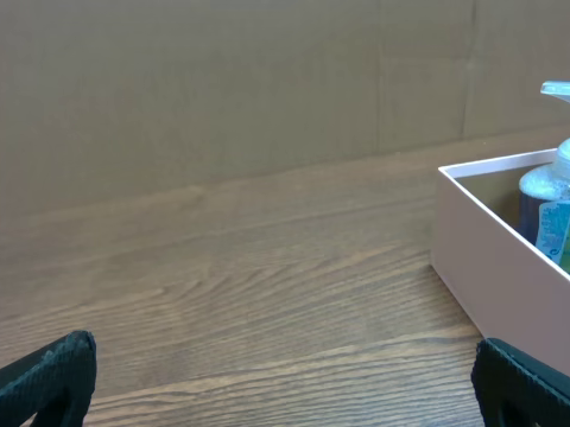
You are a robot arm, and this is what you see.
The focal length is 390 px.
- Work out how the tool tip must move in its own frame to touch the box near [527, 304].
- 147 mm to the right / 79 mm down / 115 mm forward
